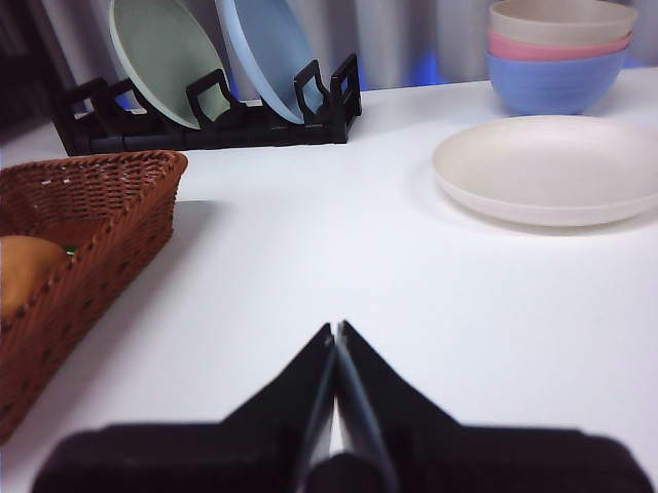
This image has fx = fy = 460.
The depth at the surface at x=439, y=243 is 35.7 cm.
Of the surface at x=31, y=65 and the surface at x=623, y=307, the one sitting further away is the surface at x=31, y=65.
The camera's distance to the surface at x=88, y=53 comes out to 80.7 cm.
The picture puts the surface at x=629, y=297 at a depth of 28.1 cm.
Of the surface at x=498, y=55 and the surface at x=14, y=145, the one with the larger depth is the surface at x=14, y=145.
The Euclidean distance from the surface at x=498, y=55 to the surface at x=88, y=53 measures 68.8 cm.
The segment joining the surface at x=623, y=307 and the surface at x=31, y=65 has a length of 95.1 cm.
